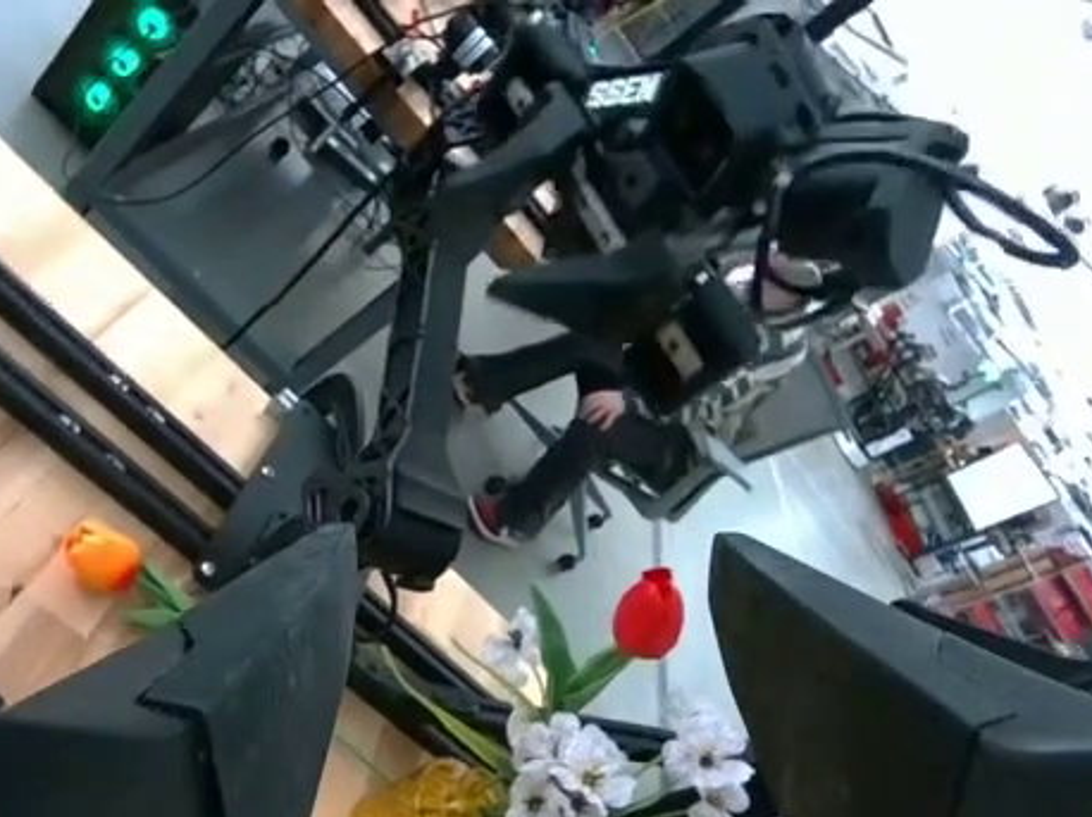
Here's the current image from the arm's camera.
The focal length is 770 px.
In the camera's image, would moving the red tulip near x=647, y=618 straight to the right head it toward the orange tulip near x=101, y=551?
no
From the camera's view, does putting your hand on the right side of the red tulip near x=647, y=618 and pushing move the red tulip near x=647, y=618 toward the orange tulip near x=101, y=551?
yes
